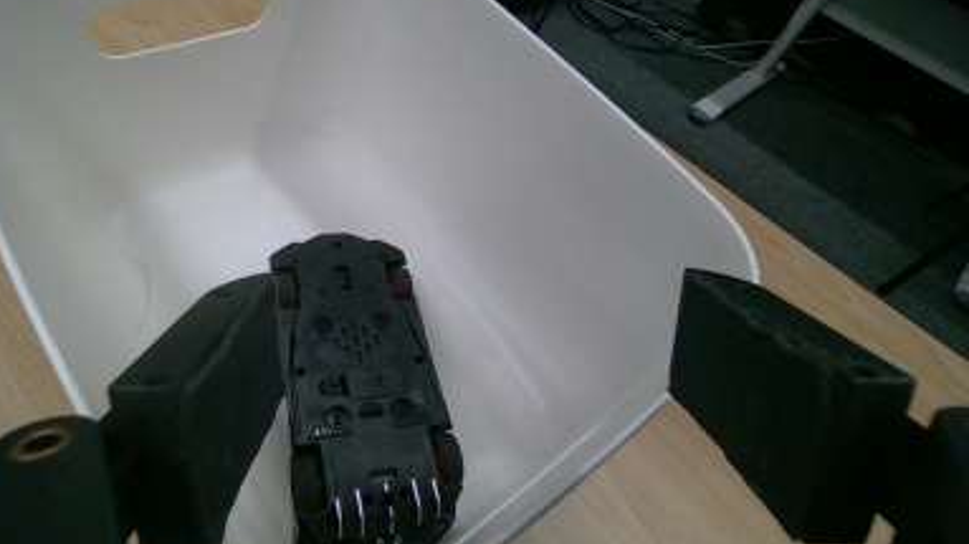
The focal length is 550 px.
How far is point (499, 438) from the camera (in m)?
0.27
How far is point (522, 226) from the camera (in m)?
0.27
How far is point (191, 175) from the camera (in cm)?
32.1
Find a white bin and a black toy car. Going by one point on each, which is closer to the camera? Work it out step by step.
White bin: at (428, 125), depth ≈ 29.0 cm
Black toy car: at (363, 426), depth ≈ 21.1 cm
Depths: 21.1 < 29.0
Answer: black toy car
